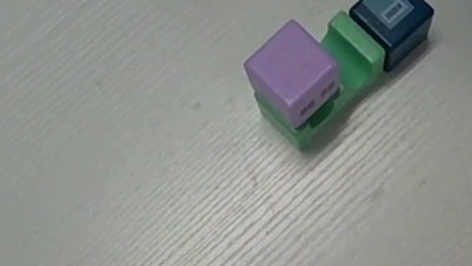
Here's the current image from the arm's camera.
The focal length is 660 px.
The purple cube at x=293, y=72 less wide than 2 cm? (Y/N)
N
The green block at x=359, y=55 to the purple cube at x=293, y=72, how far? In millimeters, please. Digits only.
48
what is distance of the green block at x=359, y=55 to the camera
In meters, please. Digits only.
0.307
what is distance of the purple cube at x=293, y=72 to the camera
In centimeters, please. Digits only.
27.3
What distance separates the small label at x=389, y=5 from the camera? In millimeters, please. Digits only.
307
